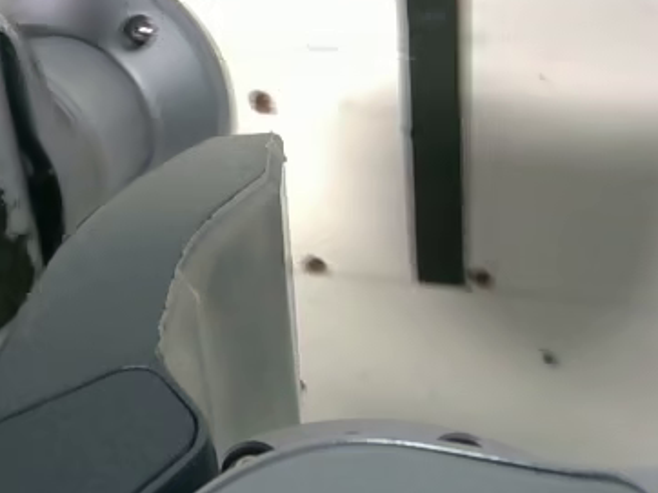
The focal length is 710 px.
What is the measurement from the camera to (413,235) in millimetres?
268

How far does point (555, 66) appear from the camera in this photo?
0.731ft

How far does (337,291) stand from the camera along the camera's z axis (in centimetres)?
29.2

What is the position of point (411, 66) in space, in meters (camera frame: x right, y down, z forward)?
(0.027, -0.060, 0.235)

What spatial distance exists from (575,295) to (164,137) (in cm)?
15.9

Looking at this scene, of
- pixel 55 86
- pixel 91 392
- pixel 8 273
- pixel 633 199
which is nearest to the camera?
pixel 91 392

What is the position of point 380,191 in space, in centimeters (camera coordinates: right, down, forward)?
(1.9, -2.0, 26.2)

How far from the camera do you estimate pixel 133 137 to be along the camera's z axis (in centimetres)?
23.8

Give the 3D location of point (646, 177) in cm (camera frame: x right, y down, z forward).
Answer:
(10.1, -2.2, 23.4)

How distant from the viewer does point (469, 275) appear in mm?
271

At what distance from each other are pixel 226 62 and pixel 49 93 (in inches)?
2.80

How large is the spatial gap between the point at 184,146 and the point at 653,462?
0.221 m

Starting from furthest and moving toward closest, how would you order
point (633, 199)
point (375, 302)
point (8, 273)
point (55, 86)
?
point (375, 302)
point (633, 199)
point (55, 86)
point (8, 273)

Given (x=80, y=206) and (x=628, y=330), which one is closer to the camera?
(x=80, y=206)

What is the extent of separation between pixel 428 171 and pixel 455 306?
2.28 inches

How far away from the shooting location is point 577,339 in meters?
0.273

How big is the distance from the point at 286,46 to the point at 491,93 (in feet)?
0.233

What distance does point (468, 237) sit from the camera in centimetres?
26.3

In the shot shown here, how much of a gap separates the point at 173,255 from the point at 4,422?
0.027m

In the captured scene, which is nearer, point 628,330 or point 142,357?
point 142,357

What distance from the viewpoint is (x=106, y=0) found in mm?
236

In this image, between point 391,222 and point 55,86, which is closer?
point 55,86

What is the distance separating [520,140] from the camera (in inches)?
9.38
